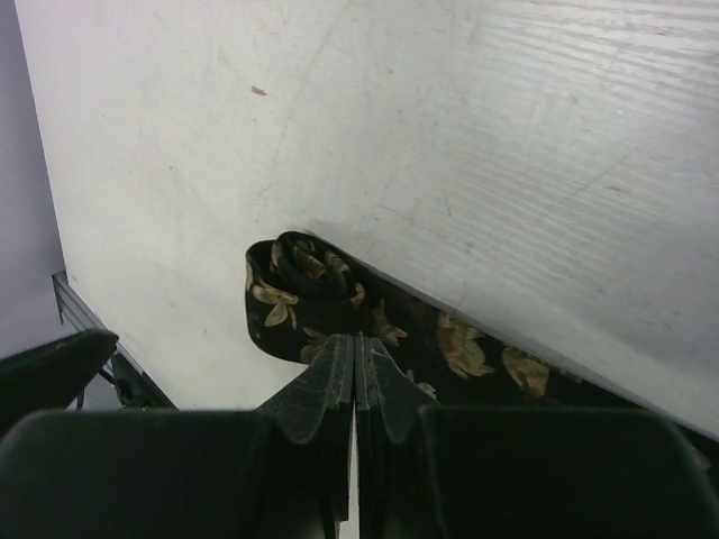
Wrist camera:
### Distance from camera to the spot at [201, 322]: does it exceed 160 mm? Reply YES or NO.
YES

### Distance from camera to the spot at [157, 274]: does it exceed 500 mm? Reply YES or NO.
NO

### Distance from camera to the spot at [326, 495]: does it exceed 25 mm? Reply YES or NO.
YES

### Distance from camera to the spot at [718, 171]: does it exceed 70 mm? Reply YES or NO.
YES

